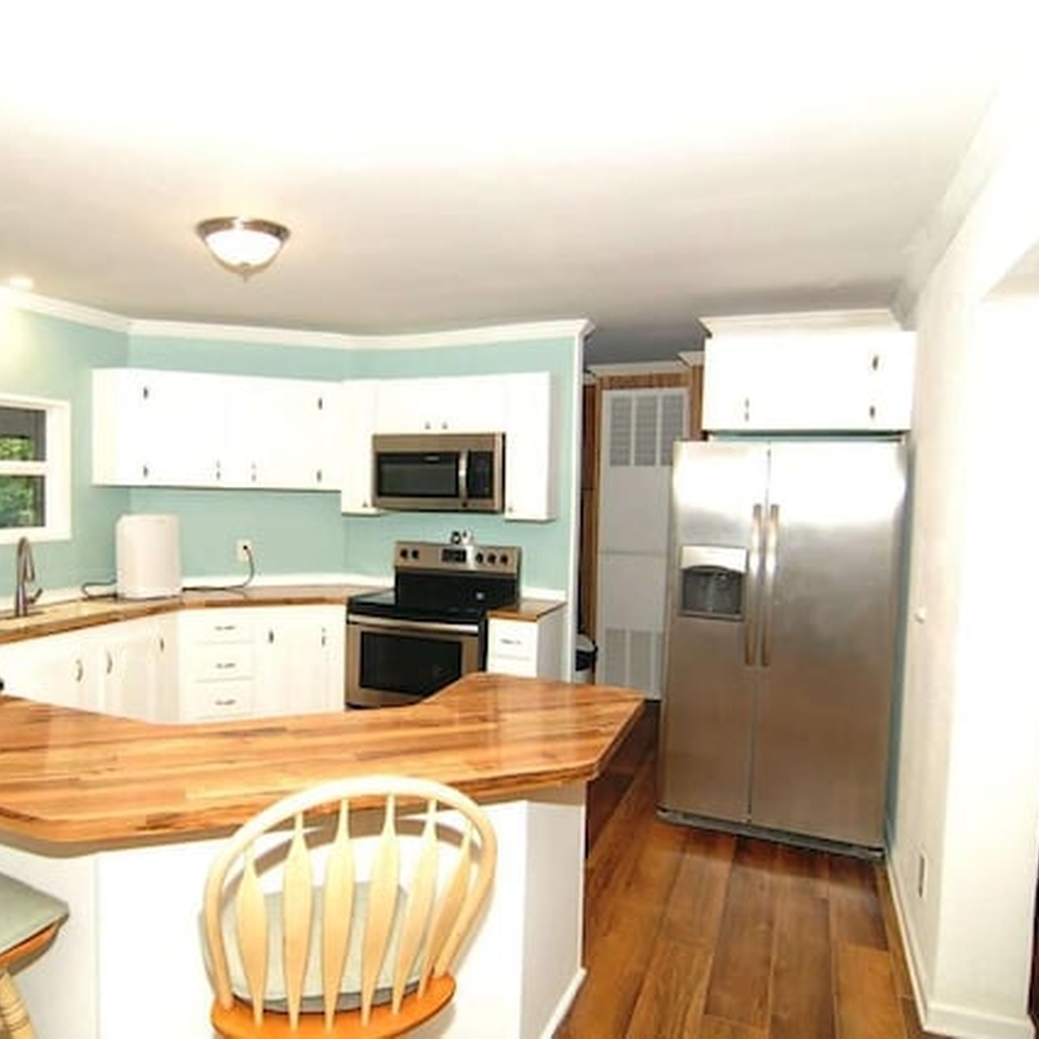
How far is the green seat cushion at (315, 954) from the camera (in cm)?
139.4
